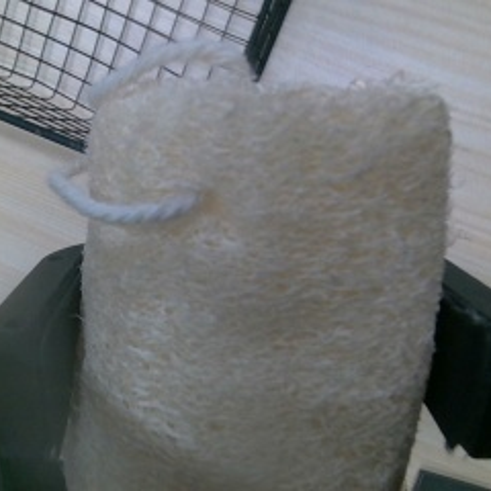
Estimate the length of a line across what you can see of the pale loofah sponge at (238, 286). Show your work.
True span ~ 5.4 cm
Opposite edges: (84, 279), (438, 295)
Span in pixels = sqrt((438 - 84)**2 + (295 - 279)**2) = 354 px
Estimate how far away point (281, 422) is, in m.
0.065
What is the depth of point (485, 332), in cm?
6.7
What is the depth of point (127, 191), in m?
0.062
